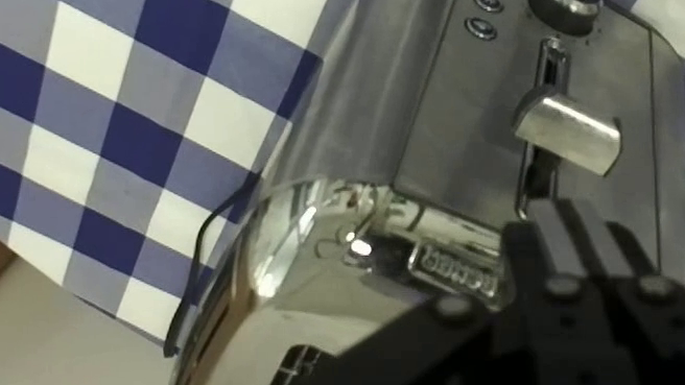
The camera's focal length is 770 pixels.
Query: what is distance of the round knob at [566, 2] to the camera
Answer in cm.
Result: ~28.4 cm
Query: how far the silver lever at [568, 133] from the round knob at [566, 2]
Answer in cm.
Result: ~8.6 cm
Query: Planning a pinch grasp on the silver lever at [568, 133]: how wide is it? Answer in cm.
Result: ~1.6 cm
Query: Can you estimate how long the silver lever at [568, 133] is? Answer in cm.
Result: ~3.0 cm
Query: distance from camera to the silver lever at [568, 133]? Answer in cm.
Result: ~21.5 cm
